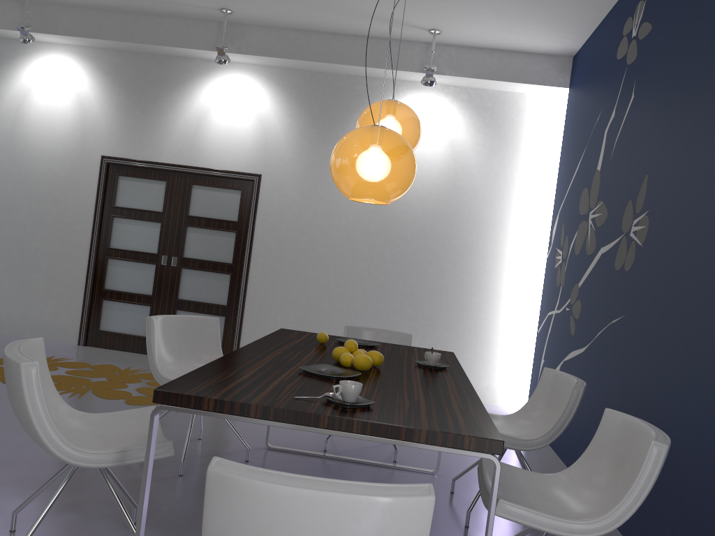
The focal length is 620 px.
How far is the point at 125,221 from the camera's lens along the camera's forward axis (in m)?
6.67

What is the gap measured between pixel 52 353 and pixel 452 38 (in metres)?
4.94

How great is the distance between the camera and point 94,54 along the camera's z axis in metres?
6.66

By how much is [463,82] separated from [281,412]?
16.5 feet

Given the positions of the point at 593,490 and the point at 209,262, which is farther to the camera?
the point at 209,262

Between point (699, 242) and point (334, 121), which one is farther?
point (334, 121)

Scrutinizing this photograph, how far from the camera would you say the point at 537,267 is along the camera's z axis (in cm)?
629

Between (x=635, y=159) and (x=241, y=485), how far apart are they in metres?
3.44

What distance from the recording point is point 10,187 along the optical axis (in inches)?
265

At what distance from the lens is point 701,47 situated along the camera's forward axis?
10.3ft

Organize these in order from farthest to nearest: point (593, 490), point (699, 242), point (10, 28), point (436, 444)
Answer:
point (10, 28), point (699, 242), point (593, 490), point (436, 444)

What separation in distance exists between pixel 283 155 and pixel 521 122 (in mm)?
2467

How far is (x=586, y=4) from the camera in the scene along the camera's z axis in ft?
15.9

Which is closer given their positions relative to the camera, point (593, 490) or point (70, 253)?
point (593, 490)

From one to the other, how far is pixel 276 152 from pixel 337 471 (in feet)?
12.3

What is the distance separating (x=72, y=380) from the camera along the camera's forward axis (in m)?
5.13

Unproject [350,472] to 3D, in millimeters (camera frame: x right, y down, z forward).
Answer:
(-44, 1243, 3756)

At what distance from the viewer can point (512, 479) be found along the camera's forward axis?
2.52 meters

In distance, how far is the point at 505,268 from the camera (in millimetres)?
6317

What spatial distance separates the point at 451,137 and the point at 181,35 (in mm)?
2935

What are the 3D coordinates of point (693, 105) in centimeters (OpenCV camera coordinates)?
(170, -82, 313)

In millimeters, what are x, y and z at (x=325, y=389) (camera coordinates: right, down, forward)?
(-122, 457, 2334)

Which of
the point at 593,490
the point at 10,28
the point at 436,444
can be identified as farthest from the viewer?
the point at 10,28
